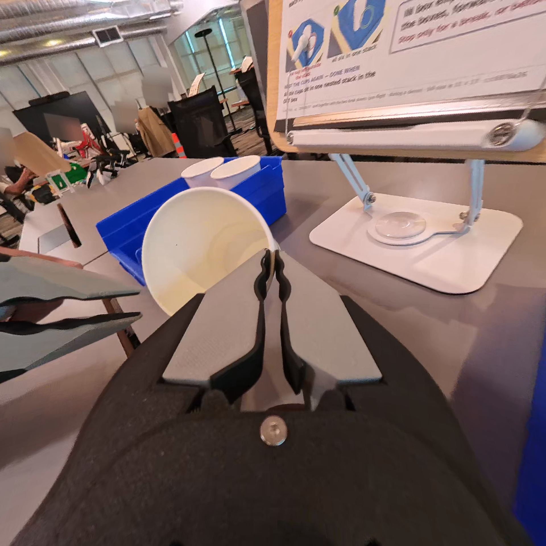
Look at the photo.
The estimated distance from the white stand at (413, 242) to the white paper cup at (201, 245) is 26.3 cm.
From the lens, the white stand at (413, 242) is about 29.2 cm away.
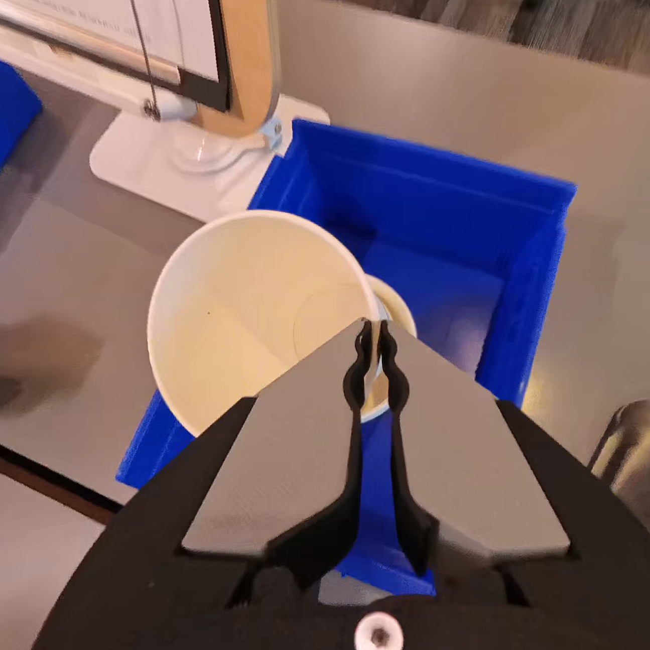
The estimated distance from the blue bin at (511, 255) to the white paper cup at (250, 317) is 25.6 cm.
From the lens, the blue bin at (511, 255) is about 33.9 cm away.
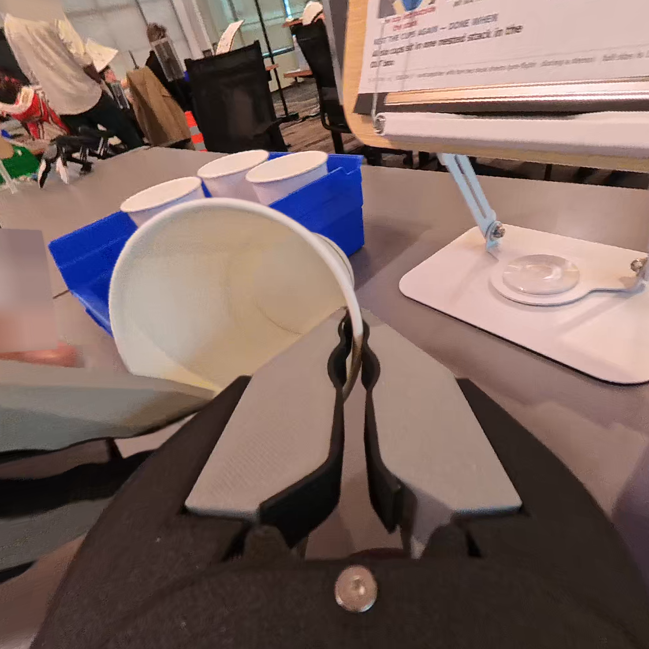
The estimated distance from the instruction board at (572, 13) to the surface at (367, 576) is 25.3 cm.
From the lens, the instruction board at (572, 13) is about 17.3 cm away.
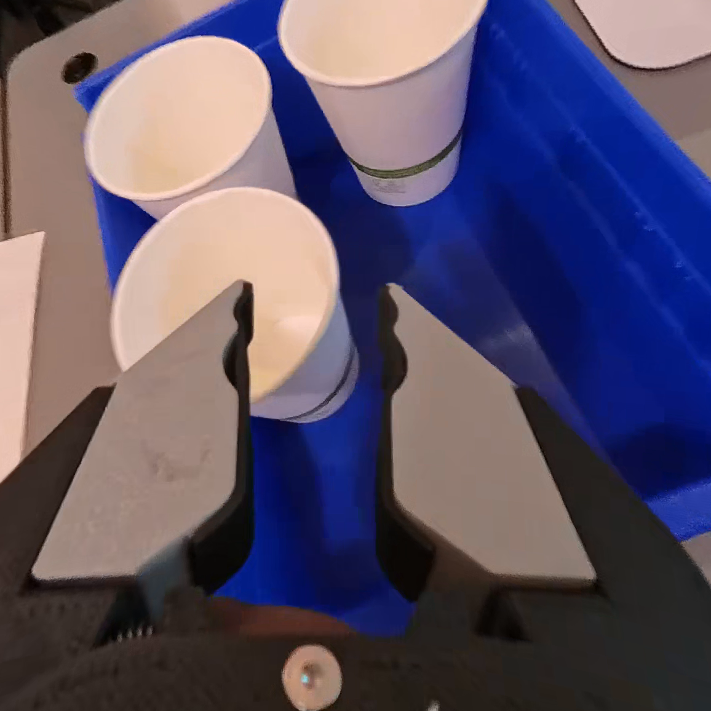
The estimated distance from the blue bin at (623, 285) to the surface at (501, 124) is 10.6 cm.
From the lens, the blue bin at (623, 285) is about 22.2 cm away.
